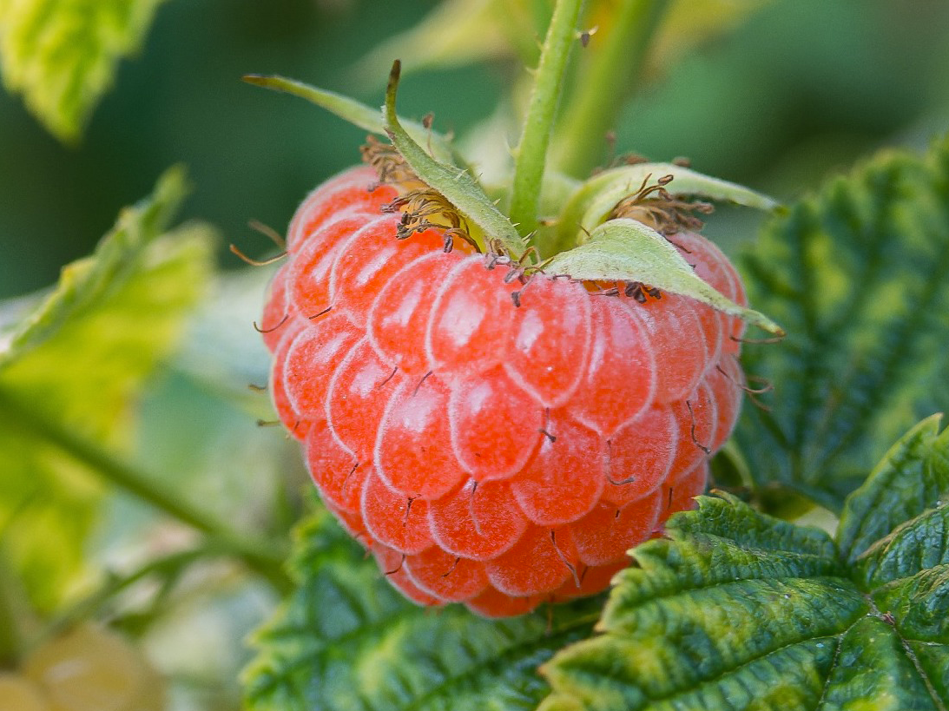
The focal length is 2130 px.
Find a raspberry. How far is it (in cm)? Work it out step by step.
Pixel: (490, 400)
Edges: (264, 314), (705, 479)
Span in pixels = √((705 - 264)² + (479 - 314)²) = 471 px
Real span ≈ 1.8 cm
Depth = focal length × real span / span in pixels = 2130 × 1.8 / 471 = 8.1 cm
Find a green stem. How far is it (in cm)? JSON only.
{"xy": [148, 492], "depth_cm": 11.4}
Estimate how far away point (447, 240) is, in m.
0.082
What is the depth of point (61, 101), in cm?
10.7
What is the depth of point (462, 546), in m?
0.083
